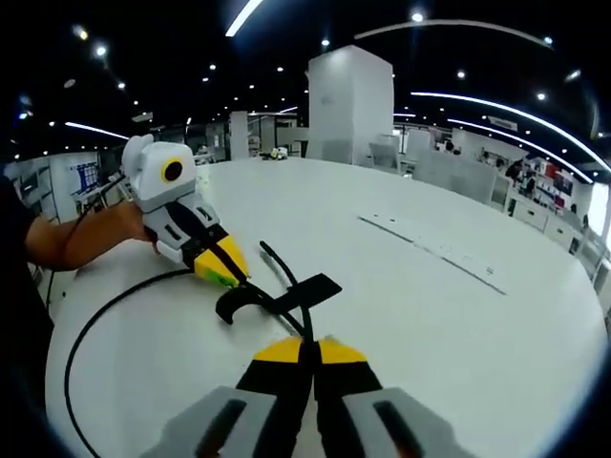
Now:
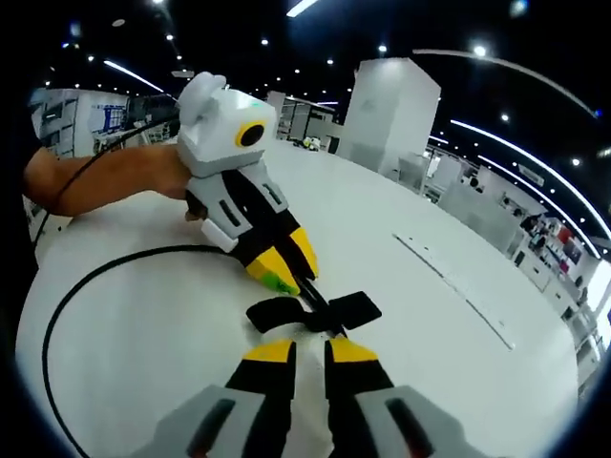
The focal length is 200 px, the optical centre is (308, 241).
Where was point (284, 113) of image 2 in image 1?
[251, 130]
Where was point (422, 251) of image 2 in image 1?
[388, 224]
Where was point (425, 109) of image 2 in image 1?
[382, 89]
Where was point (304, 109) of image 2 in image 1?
[268, 121]
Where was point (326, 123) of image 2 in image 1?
[293, 129]
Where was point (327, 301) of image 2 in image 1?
[287, 288]
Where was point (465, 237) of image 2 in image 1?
[441, 199]
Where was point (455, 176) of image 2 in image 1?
[427, 146]
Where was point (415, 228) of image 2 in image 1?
[383, 205]
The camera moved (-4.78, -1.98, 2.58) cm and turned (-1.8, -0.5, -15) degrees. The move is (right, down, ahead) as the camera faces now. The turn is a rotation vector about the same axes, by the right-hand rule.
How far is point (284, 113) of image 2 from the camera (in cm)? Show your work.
Match in image 1: (251, 130)
Lens distortion: too large to triangulate
Estimated depth ≈ 570.3 cm
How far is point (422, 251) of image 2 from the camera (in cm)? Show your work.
Match in image 1: (388, 224)
Lens distortion: too large to triangulate
Estimated depth ≈ 30.8 cm
